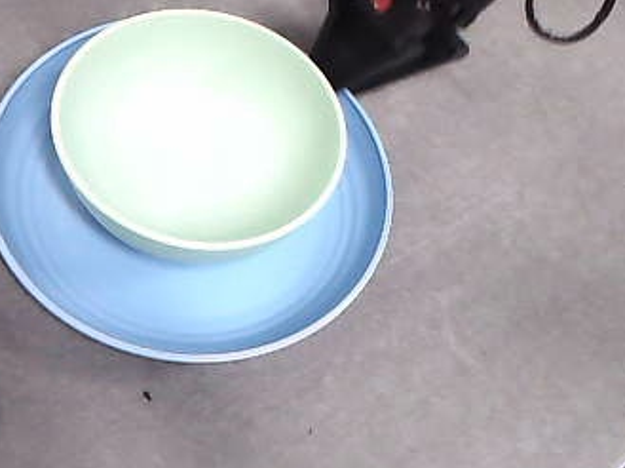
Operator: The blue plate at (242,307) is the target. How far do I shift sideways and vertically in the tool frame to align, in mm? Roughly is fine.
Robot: left: 38; down: 131
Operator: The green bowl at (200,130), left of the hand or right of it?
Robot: left
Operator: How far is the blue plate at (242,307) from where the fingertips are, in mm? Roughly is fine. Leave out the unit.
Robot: 294
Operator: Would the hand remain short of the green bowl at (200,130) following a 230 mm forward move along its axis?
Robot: yes
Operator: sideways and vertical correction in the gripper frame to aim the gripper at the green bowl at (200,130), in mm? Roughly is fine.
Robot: left: 64; down: 66
